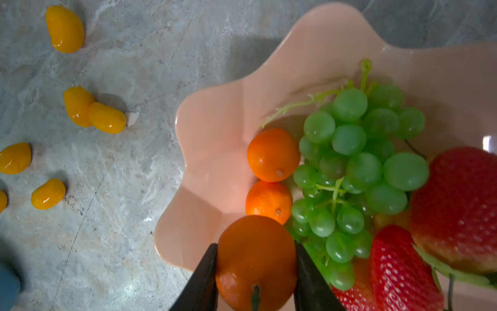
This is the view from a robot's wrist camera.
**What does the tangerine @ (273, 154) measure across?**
4.0 cm

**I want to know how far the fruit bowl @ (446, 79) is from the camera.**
10.2 cm

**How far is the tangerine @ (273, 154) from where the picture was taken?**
13.0 cm

